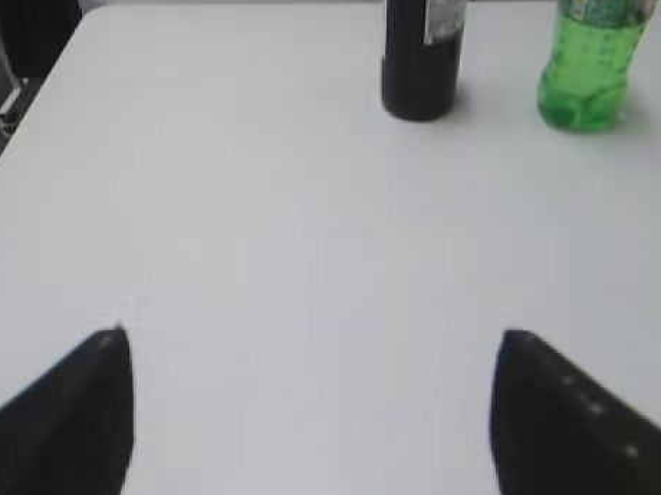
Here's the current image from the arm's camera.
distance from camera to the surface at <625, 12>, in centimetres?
46.2 centimetres

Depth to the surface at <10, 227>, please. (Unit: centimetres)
49.0 centimetres

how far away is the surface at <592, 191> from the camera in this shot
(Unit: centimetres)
50.0 centimetres

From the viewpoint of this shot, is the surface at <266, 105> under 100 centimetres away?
yes

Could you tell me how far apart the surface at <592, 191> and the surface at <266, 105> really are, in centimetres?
26.2 centimetres

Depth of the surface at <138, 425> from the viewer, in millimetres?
386 millimetres

